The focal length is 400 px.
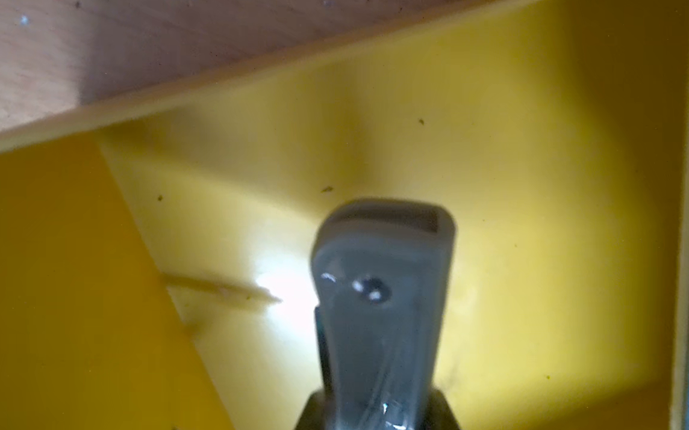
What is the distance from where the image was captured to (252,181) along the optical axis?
0.417 feet

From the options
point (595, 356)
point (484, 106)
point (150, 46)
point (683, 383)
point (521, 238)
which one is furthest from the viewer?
point (595, 356)

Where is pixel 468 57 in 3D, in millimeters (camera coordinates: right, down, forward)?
(39, -47, 122)

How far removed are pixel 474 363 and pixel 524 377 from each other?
2.8cm

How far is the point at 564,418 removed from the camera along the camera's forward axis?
0.193 meters

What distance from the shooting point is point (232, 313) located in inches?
5.63

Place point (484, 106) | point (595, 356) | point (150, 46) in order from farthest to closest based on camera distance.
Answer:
1. point (595, 356)
2. point (484, 106)
3. point (150, 46)

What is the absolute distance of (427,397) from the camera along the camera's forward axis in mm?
84

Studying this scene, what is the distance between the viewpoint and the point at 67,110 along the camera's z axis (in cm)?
10.7

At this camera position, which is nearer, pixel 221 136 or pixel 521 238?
pixel 221 136

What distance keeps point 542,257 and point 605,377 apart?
77mm

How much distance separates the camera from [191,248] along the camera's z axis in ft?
0.432

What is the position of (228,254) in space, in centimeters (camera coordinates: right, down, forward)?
(-3.7, 1.1, 13.5)

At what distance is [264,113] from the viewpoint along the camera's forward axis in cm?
12.0

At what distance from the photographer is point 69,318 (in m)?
0.089

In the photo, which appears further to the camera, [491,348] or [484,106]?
[491,348]

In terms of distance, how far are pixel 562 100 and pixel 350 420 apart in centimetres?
11.4

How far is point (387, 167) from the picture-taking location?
0.132m

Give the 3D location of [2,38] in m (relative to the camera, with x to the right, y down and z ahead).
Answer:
(-0.086, -0.042, 0.103)

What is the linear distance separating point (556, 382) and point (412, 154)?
0.125m

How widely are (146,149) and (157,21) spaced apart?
3.3 cm

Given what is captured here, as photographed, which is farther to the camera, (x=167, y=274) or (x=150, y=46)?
(x=167, y=274)

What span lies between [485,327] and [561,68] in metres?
0.096
